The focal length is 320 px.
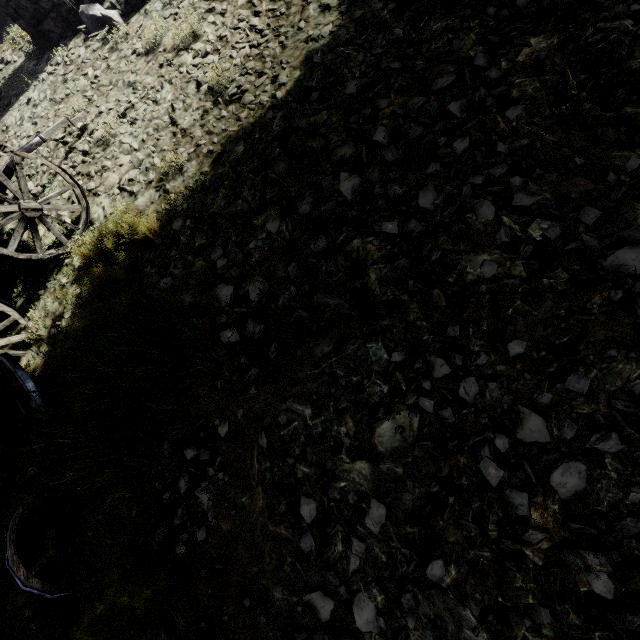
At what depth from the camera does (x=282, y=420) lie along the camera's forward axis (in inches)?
101

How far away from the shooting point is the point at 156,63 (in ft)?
15.7

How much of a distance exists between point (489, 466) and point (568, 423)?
53 cm

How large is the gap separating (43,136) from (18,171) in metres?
1.40

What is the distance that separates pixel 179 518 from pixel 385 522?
1699 mm

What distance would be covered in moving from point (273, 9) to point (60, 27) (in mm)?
4947

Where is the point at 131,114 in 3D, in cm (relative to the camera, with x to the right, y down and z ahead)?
(-273, -297, 463)

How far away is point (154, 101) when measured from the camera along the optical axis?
14.8 ft

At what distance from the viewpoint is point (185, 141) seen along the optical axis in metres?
4.03

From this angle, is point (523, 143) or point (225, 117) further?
point (225, 117)

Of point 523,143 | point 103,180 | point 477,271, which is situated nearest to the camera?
point 477,271

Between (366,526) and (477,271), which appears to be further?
(477,271)

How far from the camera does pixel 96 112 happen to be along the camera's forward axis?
499 centimetres

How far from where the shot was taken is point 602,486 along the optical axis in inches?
70.5

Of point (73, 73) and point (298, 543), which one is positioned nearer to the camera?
point (298, 543)

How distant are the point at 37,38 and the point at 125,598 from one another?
926 cm

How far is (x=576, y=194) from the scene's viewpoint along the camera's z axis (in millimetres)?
2266

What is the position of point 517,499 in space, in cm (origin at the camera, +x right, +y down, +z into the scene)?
(116, 105, 187)

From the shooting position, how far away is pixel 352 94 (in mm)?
3289

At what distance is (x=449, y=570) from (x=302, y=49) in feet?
16.8

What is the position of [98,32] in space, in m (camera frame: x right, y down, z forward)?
(-3.93, -5.11, 5.68)

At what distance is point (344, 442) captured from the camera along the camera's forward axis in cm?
234

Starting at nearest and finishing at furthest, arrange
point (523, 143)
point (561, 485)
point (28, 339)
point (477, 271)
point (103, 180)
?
point (561, 485) < point (477, 271) < point (523, 143) < point (28, 339) < point (103, 180)
